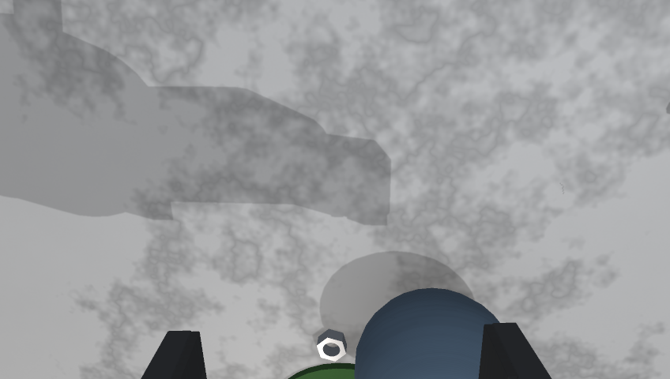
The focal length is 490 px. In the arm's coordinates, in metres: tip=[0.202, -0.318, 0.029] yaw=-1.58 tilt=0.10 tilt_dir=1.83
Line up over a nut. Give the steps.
Nut: pixel (332, 350)
Going straight down, the gripper lands at: (356, 222)
Offset right in the image: about -0.013 m
Offset up in the image: about -0.070 m
Image right, in the arm's axes = (cos(yaw), sin(yaw)) = (cos(-1.58), sin(-1.58)) = (-0.009, -1.000)
Image up, in the arm's axes = (-sin(yaw), cos(yaw)) = (1.000, -0.009)
Move = offset right * image right + offset up * image up = -0.013 * (-0.009, -1.000) + (-0.070) * (1.000, -0.009) = (-0.070, 0.014) m
New position = tip + move = (0.202, -0.318) + (-0.070, 0.014) = (0.132, -0.304) m
Length of the move = sqrt((-0.070)^2 + 0.014^2) = 0.071 m
Lined up before moving (within 0.02 m)? 0.071 >= 0.02, so no
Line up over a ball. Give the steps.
Ball: pixel (423, 337)
Going straight down, the gripper lands at: (356, 222)
Offset right in the image: about 0.026 m
Offset up in the image: about -0.023 m
Image right, in the arm's axes = (cos(yaw), sin(yaw)) = (cos(-1.58), sin(-1.58)) = (-0.009, -1.000)
Image up, in the arm's axes = (-sin(yaw), cos(yaw)) = (1.000, -0.009)
Move = offset right * image right + offset up * image up = 0.026 * (-0.009, -1.000) + (-0.023) * (1.000, -0.009) = (-0.023, -0.026) m
New position = tip + move = (0.202, -0.318) + (-0.023, -0.026) = (0.179, -0.344) m
Length of the move = sqrt((-0.023)^2 + (-0.026)^2) = 0.035 m
Lined up before moving (within 0.02 m)? 0.035 >= 0.02, so no
